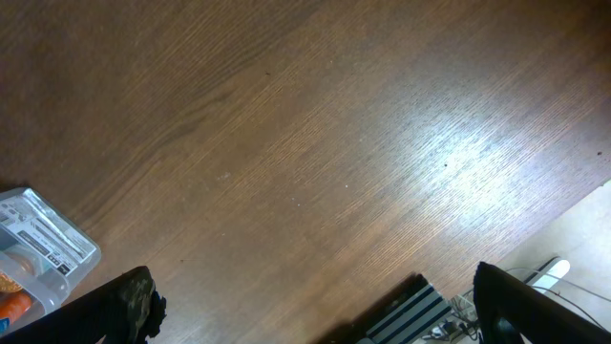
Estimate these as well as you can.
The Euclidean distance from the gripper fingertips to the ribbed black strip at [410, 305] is 0.355 metres.
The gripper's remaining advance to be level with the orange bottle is 0.186 metres.
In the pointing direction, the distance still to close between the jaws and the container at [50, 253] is 0.158 metres.
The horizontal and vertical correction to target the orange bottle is 0.334 metres to the left and 0.217 metres down.
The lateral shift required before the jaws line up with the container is 0.240 metres to the left.
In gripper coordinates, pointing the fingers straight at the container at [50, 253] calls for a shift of 0.240 metres to the left and 0.121 metres down.
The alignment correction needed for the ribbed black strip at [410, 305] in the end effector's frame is 0.136 metres to the right and 0.247 metres down.
